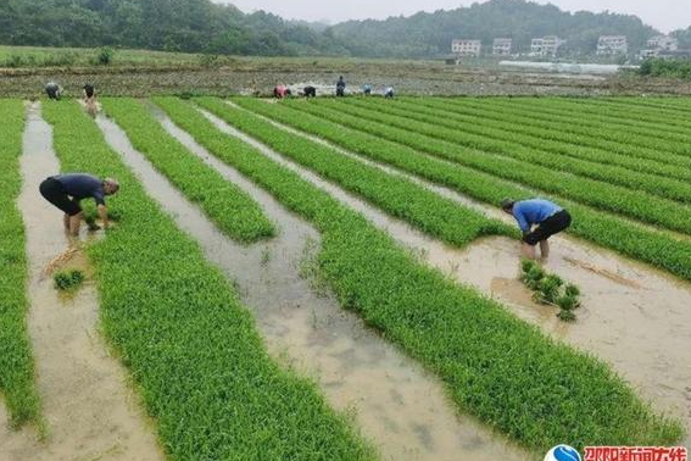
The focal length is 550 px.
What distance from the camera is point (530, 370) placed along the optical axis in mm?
6635

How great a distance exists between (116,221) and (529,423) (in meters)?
8.83

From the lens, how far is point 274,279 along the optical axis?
9.15 metres

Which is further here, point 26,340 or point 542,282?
point 542,282

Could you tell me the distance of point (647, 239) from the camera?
10867mm

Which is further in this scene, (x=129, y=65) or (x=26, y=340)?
(x=129, y=65)

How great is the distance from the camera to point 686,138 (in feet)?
70.7

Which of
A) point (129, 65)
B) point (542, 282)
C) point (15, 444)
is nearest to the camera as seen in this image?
point (15, 444)

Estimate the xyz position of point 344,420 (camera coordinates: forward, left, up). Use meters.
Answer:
(5.73, 0.01, -1.98)

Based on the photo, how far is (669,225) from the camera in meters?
12.1

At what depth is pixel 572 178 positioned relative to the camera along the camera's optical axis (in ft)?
50.4

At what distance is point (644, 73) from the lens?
70.6 m

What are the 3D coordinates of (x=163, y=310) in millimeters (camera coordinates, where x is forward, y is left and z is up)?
(7633, 2531, -1112)

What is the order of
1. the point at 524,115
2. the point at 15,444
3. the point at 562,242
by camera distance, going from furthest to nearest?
the point at 524,115, the point at 562,242, the point at 15,444

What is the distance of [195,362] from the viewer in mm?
6428

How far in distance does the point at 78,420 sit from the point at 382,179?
33.7 feet

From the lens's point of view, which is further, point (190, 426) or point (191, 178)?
point (191, 178)

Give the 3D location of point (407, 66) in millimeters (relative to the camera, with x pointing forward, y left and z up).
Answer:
(78196, -8840, 23327)

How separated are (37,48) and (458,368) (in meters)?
70.1

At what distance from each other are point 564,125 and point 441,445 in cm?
2197

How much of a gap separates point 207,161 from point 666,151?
1575cm

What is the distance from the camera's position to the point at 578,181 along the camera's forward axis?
592 inches

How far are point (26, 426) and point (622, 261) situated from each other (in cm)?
993
